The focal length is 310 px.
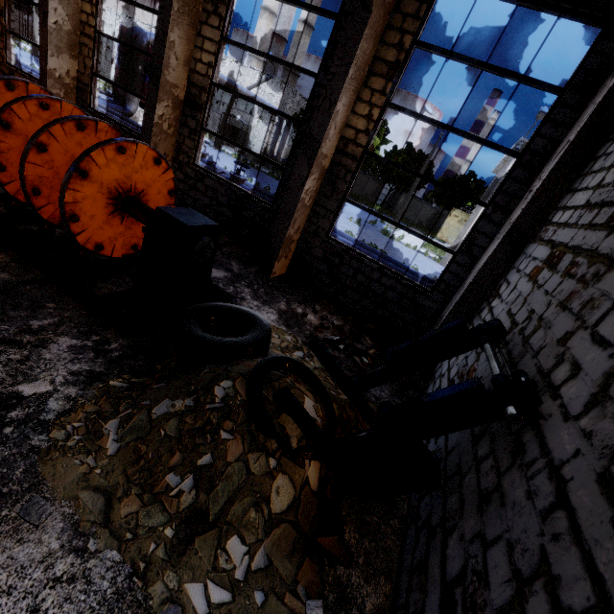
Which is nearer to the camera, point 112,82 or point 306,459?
point 306,459

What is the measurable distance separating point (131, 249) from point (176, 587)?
5.02m

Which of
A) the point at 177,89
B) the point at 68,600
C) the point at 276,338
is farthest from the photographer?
the point at 177,89

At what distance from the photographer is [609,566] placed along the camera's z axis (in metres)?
1.31

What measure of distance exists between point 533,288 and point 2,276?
7.14 metres

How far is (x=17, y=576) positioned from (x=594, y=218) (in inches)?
237

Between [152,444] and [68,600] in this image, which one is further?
[152,444]

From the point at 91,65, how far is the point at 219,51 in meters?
4.84

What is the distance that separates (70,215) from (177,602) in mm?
4706

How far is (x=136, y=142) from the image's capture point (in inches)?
181

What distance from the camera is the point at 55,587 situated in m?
2.07

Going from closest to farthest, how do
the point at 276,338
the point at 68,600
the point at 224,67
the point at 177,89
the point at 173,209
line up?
1. the point at 68,600
2. the point at 173,209
3. the point at 276,338
4. the point at 177,89
5. the point at 224,67

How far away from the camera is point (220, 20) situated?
7.32 meters

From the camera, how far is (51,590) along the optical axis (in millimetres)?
2051

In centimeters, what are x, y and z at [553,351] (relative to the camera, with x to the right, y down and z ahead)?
(213, 39, 266)

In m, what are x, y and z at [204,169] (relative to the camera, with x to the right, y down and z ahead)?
(-2.87, -3.86, 8.61)

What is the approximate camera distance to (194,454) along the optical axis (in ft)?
9.48

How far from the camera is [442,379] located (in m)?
5.38

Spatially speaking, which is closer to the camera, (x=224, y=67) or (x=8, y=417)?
(x=8, y=417)

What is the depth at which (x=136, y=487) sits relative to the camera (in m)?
2.71

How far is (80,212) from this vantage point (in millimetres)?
4438

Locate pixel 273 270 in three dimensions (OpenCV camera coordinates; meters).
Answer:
(-0.82, -0.92, 7.64)

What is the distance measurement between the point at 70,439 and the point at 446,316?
20.0 feet
